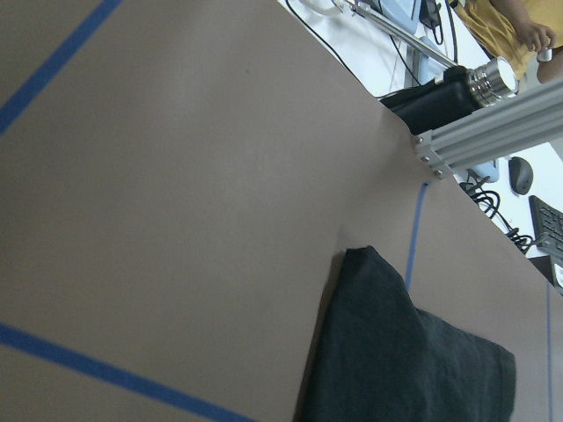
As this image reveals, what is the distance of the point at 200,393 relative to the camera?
278mm

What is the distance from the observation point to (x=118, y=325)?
0.844 feet

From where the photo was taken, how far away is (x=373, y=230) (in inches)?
17.56

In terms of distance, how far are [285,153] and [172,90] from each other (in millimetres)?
118

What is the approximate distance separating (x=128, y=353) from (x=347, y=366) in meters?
0.199

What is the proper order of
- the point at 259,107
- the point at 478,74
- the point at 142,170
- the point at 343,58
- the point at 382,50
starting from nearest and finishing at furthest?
the point at 142,170
the point at 259,107
the point at 478,74
the point at 343,58
the point at 382,50

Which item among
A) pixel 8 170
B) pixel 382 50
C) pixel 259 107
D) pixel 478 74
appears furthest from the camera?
pixel 382 50

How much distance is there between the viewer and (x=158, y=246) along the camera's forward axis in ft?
0.944

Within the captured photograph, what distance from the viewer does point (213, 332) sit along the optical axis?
0.297m

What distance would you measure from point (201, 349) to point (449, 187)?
43.6 cm

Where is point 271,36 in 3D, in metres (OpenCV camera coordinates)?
(-0.011, -0.181, 0.419)

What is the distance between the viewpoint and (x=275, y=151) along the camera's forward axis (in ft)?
1.256

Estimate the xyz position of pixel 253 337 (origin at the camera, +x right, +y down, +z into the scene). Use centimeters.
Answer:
(-2.2, 9.6, 31.7)

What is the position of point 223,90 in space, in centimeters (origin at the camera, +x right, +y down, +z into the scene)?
(-5.2, -10.8, 36.0)

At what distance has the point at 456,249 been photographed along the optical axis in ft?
1.809

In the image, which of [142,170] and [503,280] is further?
[503,280]

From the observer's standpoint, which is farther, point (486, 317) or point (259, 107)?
point (486, 317)

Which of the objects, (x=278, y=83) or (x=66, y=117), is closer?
(x=66, y=117)

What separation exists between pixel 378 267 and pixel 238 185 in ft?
0.565

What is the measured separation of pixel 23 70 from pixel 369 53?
0.615 meters

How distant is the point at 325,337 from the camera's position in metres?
0.362

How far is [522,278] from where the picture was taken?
66.6cm

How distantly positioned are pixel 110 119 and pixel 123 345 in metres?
0.154
